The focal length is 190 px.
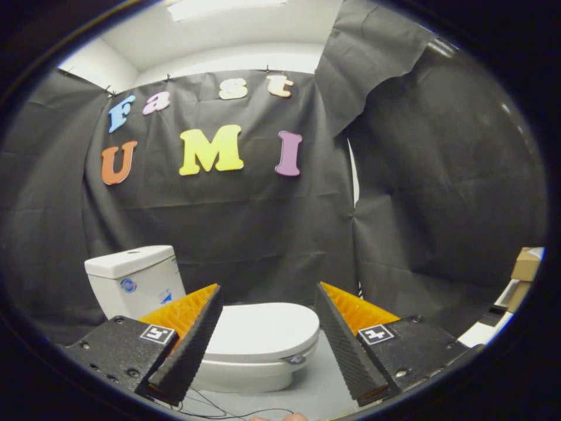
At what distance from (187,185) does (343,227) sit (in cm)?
95.2

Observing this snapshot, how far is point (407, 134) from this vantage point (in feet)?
1.68

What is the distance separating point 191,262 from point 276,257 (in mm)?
525

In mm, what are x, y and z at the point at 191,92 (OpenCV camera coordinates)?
(-618, -969, 962)

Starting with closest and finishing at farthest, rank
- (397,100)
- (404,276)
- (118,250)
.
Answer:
(397,100)
(404,276)
(118,250)

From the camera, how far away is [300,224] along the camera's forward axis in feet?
3.73

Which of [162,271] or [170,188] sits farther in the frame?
[170,188]

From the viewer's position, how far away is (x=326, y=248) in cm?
110.6

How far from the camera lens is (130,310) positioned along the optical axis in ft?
0.89

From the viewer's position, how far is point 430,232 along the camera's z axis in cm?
50.5

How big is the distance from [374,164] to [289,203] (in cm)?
55.6

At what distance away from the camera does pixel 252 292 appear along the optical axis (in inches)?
43.81

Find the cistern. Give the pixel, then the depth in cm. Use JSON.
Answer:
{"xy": [134, 279], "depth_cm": 33.6}

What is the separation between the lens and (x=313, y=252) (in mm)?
1137

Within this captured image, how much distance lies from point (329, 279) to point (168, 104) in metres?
1.74

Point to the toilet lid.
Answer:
[260,331]

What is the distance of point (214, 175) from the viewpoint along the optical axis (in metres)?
1.02

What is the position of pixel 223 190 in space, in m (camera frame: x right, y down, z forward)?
(-0.323, -0.129, 1.035)

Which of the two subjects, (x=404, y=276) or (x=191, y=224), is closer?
(x=404, y=276)
